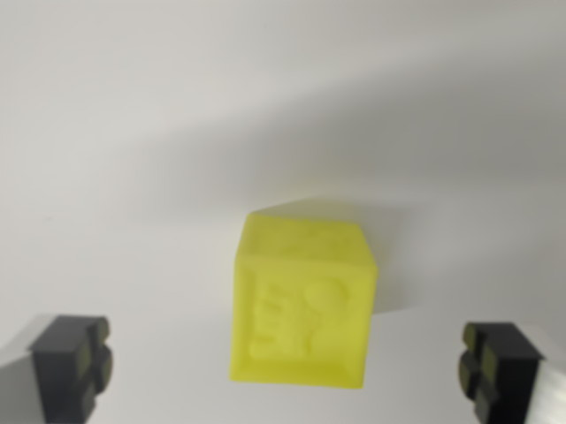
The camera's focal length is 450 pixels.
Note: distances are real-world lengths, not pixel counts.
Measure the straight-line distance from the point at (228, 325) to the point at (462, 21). 17.9 centimetres
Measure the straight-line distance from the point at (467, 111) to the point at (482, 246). 6.5 centimetres
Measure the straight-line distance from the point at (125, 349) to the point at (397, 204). 15.8 centimetres
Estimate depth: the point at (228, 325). 23.1 centimetres
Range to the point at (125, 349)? 23.5 centimetres
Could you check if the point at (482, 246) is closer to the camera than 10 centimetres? No
